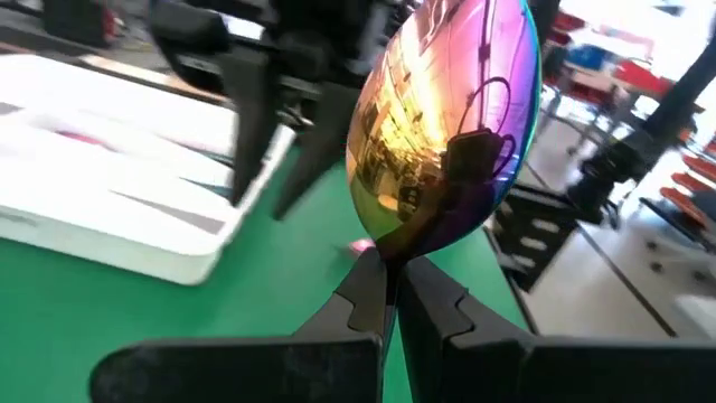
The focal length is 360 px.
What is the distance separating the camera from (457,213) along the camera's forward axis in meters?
0.081

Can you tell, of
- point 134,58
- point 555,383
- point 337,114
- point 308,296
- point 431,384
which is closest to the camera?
point 555,383

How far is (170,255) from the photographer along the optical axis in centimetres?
29.0

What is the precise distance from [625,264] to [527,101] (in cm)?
315.2

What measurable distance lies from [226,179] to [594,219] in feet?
2.174

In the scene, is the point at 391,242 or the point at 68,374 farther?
the point at 68,374

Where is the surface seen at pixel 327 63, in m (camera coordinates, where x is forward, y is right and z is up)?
(0.203, -0.019, 0.079)

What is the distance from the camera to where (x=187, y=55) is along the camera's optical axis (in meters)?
0.210

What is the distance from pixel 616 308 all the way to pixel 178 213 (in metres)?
2.469

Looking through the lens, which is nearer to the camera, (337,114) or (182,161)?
(337,114)

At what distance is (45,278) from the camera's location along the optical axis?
0.923ft

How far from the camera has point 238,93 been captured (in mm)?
200

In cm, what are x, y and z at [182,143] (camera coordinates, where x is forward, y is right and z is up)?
(47.5, -23.4, 8.1)

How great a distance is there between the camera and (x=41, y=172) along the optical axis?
0.323 metres

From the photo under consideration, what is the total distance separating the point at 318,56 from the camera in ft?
0.649

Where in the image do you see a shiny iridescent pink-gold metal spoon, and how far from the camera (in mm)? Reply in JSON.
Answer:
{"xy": [441, 133], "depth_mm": 77}

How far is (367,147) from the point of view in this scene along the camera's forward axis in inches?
3.45

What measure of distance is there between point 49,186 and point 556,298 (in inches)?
89.04
